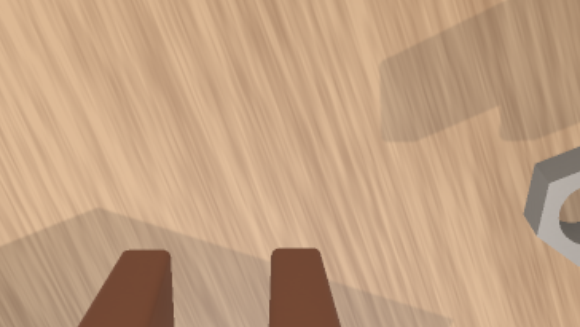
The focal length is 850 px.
The estimated depth of pixel (453, 259) from the camera is eighteen centimetres.
From the viewpoint of this photo, pixel (80, 305) is eighteen centimetres away.
Along the camera's viewing axis, pixel (133, 206) is seventeen centimetres out.
Seen from the camera, pixel (235, 42) lies at a depth of sixteen centimetres.
By my estimate, pixel (477, 201) is seventeen centimetres from the camera.
